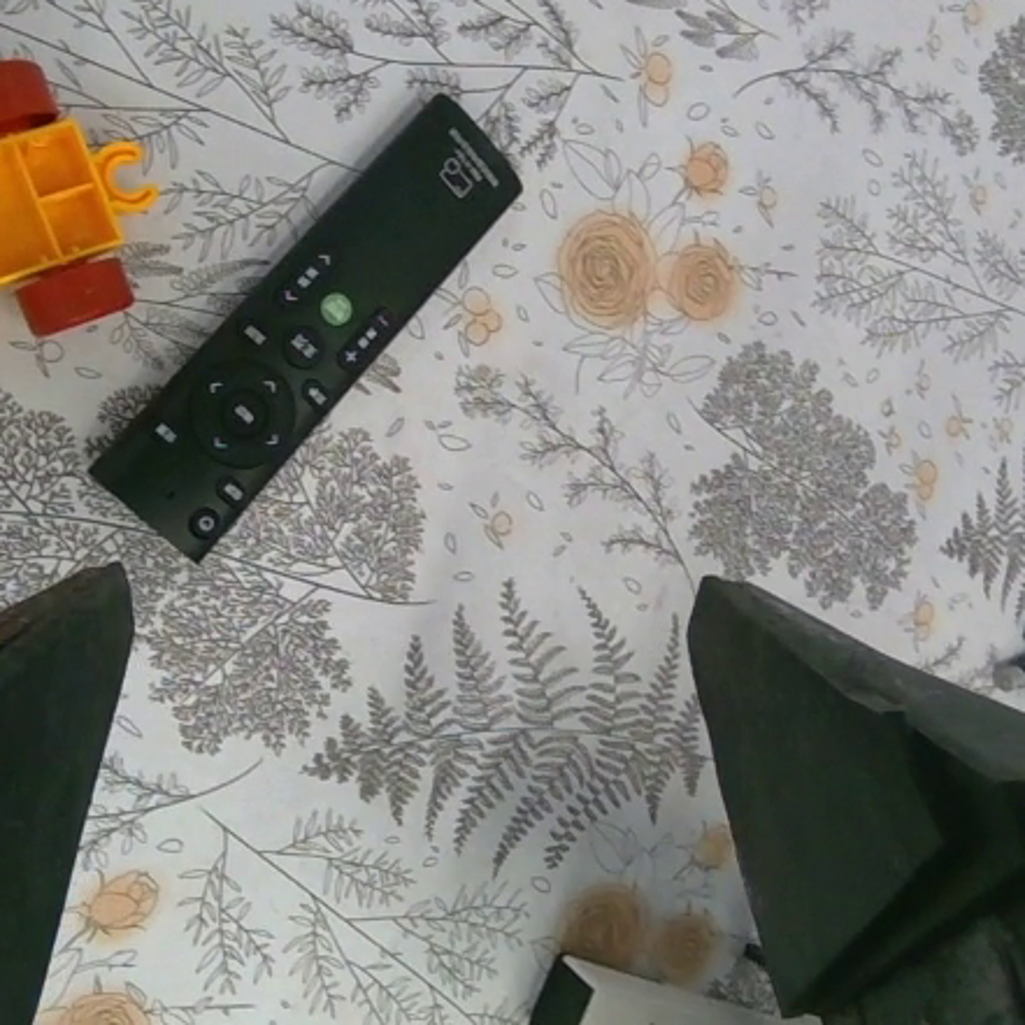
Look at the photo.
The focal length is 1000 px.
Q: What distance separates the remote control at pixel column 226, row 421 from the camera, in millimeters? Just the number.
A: 273
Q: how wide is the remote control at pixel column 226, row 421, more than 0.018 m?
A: yep
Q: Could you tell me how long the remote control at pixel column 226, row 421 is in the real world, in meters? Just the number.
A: 0.150
